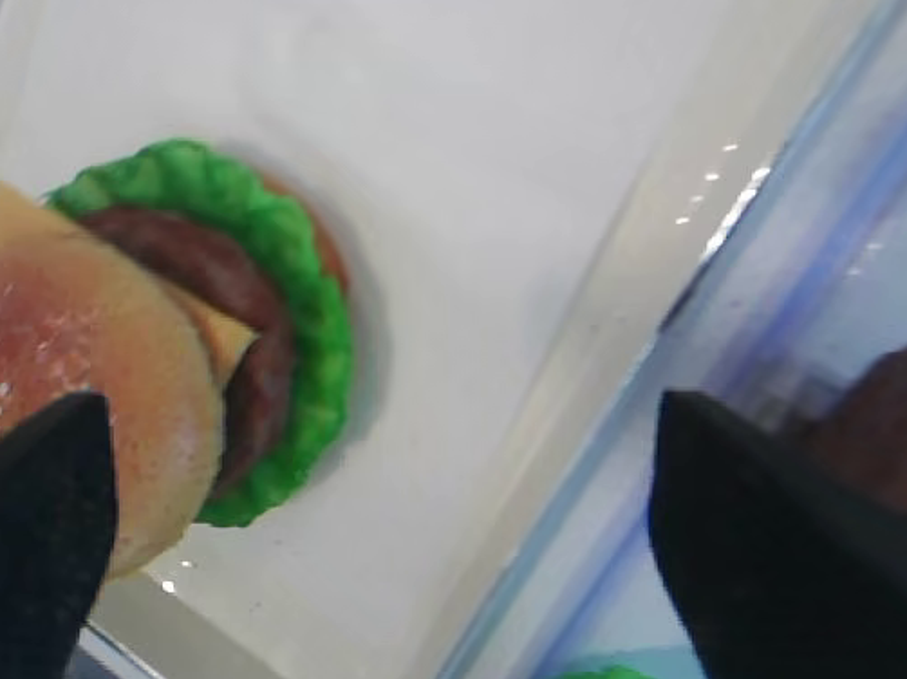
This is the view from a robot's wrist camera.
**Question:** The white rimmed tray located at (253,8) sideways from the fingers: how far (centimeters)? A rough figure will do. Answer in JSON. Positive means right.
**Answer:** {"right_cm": -4}

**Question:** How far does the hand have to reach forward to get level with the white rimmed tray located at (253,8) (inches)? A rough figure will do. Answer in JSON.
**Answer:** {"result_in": 7}

